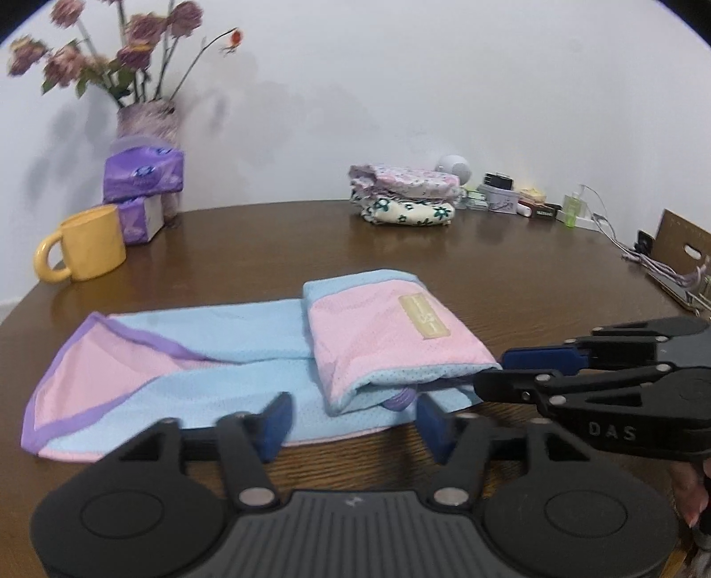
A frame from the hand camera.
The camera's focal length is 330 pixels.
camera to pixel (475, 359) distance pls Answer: Estimated at 18.9 cm.
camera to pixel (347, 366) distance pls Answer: Estimated at 18.1 cm.
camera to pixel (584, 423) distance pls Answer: Estimated at 10.2 cm.
